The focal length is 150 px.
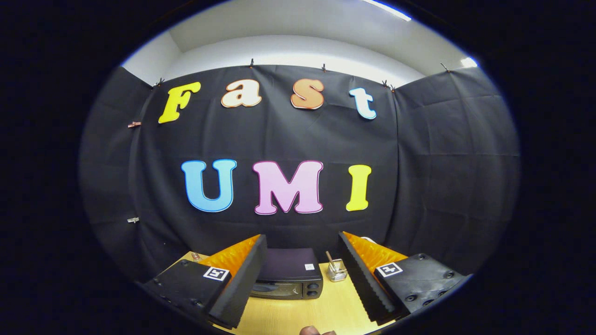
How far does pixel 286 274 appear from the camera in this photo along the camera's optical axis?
393 millimetres

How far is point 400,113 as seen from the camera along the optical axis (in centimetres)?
97.9

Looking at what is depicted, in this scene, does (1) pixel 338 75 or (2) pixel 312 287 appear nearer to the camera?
(2) pixel 312 287

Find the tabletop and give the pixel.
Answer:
(298, 314)

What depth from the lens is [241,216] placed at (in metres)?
0.760

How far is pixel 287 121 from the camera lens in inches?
32.74

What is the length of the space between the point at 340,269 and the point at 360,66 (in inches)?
69.65

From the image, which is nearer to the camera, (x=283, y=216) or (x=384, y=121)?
(x=283, y=216)

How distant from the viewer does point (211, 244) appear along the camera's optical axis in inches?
28.03

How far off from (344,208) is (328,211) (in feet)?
0.354

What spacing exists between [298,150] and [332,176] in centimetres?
25.6

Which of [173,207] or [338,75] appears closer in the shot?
[173,207]

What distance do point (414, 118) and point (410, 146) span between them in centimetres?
26.3

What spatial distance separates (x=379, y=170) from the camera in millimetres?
930

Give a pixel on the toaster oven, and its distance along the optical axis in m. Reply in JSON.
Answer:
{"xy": [289, 279], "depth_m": 0.365}

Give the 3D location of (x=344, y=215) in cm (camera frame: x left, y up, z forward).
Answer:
(-24.9, -28.8, 85.7)

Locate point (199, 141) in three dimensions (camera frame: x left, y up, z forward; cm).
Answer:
(60.7, 21.7, 73.8)

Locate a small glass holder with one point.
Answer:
[336, 272]

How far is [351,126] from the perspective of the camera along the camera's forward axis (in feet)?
3.005

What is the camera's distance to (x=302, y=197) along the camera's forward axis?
0.815 metres
